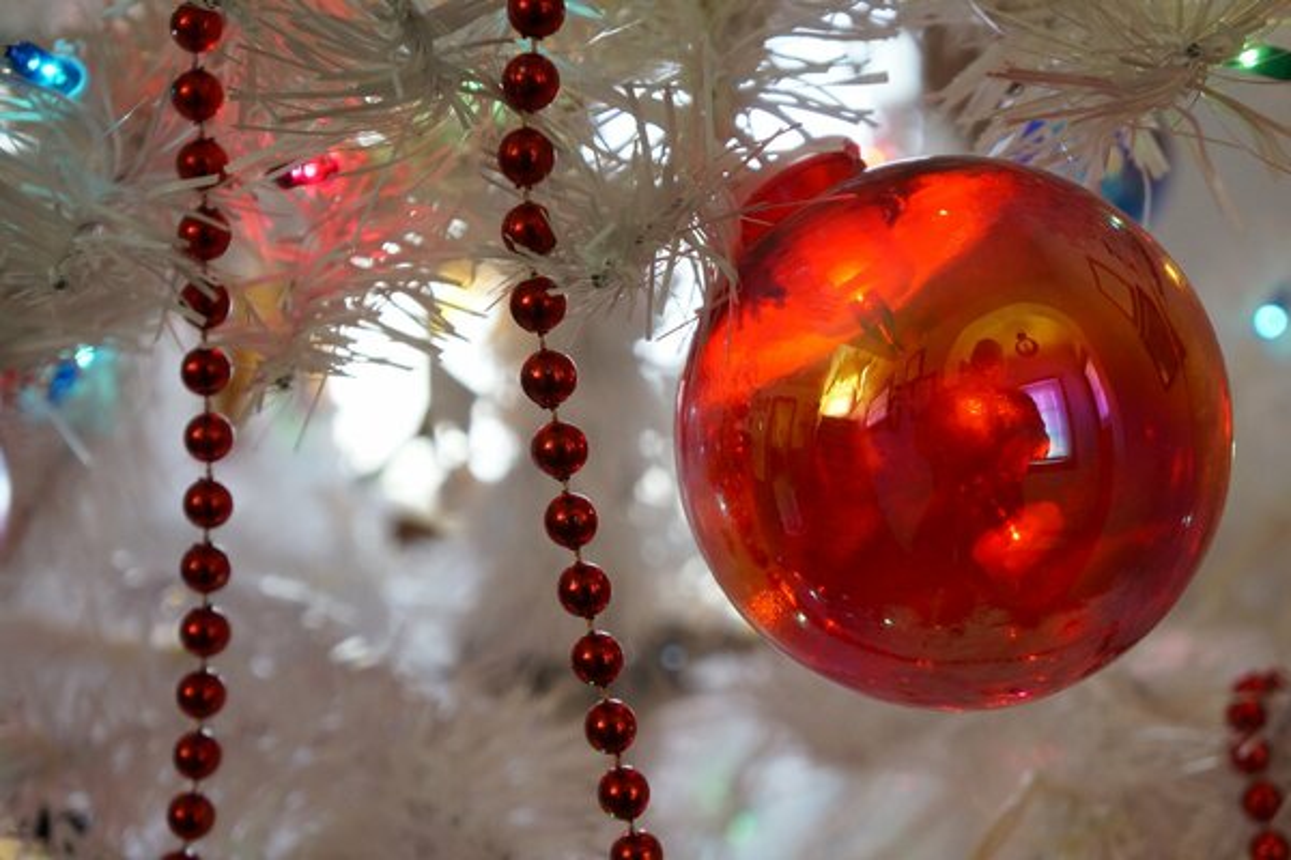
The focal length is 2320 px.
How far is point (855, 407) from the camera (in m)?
0.291
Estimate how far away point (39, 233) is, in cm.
32.1
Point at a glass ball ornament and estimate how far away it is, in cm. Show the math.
Location: (956, 433)
Edge pixels: (689, 519), (1214, 342)
Size in the image = √((1214 − 689)² + (519 − 342)²) = 554 px
Real size ≈ 7.0 cm
Distance = focal length × real size / size in the image = 2320 × 7.0 / 554 = 29.3 cm
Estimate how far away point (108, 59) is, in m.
0.351
